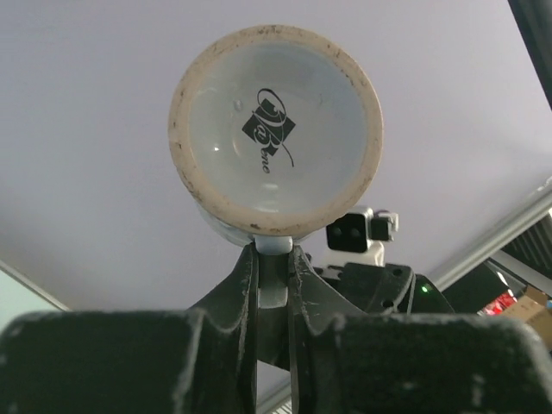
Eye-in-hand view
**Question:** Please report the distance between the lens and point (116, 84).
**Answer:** ~526 mm

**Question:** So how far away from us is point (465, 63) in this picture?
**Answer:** ~605 mm

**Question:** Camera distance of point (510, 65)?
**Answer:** ~621 mm

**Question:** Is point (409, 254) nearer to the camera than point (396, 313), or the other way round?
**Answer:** point (396, 313)

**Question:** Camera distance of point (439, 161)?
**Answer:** ~664 mm

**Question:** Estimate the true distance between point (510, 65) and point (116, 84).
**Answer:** ~696 mm

